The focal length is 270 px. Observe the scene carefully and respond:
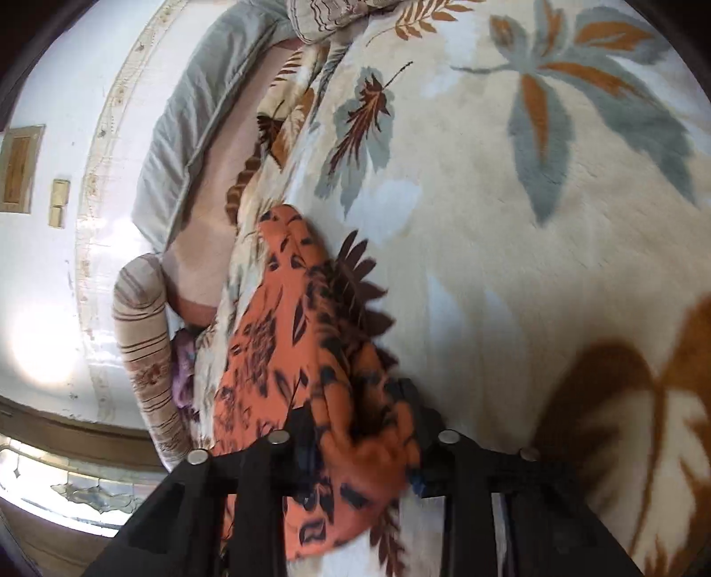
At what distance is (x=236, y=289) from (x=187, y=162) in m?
0.27

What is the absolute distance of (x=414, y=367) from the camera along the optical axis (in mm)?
110

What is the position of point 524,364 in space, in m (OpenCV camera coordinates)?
(0.050, 0.016, 0.072)

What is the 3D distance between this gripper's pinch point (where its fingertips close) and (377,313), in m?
0.04

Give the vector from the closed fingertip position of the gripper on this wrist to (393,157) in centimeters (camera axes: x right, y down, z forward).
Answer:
(1.8, -12.8, 1.2)

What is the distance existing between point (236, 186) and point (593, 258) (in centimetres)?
54.5

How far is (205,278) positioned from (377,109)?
0.55m

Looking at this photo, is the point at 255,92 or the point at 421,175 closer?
the point at 421,175

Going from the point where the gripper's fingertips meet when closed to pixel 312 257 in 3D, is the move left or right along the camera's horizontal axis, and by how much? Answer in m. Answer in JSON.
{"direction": "left", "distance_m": 0.030}

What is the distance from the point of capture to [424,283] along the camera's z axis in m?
0.11

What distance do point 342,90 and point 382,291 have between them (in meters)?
0.24

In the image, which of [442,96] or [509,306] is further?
[442,96]

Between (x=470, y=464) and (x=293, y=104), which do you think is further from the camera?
(x=293, y=104)

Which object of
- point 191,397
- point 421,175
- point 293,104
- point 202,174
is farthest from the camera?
point 191,397

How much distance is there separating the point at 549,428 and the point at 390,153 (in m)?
0.16

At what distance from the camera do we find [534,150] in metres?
0.07

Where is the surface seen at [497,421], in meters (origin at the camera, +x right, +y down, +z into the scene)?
(0.045, 0.036, 0.077)

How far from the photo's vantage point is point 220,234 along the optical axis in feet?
1.69

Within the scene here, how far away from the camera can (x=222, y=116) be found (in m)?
0.38

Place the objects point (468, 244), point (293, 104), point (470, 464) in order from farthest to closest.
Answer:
1. point (293, 104)
2. point (468, 244)
3. point (470, 464)

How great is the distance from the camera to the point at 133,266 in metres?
0.49

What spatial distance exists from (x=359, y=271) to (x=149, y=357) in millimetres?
619

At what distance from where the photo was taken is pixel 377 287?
0.449 feet

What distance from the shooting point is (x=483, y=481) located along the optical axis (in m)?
0.06

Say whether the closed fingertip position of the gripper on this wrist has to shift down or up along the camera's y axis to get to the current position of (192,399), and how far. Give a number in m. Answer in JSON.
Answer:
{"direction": "down", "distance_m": 0.210}

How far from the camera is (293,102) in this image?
356mm

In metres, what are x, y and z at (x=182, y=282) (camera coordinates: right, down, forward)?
(-0.421, -0.072, 0.546)
